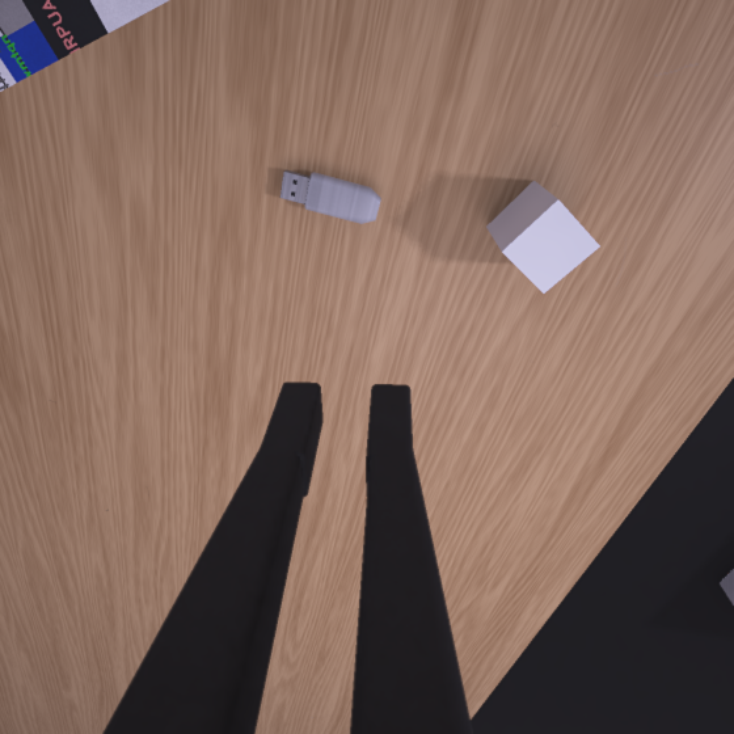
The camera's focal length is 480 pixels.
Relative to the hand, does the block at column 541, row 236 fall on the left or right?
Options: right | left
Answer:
right
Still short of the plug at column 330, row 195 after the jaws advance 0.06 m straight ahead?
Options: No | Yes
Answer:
Yes
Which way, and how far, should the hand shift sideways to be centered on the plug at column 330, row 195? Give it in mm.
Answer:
left: 19 mm
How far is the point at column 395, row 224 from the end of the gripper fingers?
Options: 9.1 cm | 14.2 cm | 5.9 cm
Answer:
14.2 cm
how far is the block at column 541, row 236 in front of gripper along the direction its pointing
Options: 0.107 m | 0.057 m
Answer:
0.107 m
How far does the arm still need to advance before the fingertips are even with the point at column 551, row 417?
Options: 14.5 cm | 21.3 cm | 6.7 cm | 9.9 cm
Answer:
14.5 cm
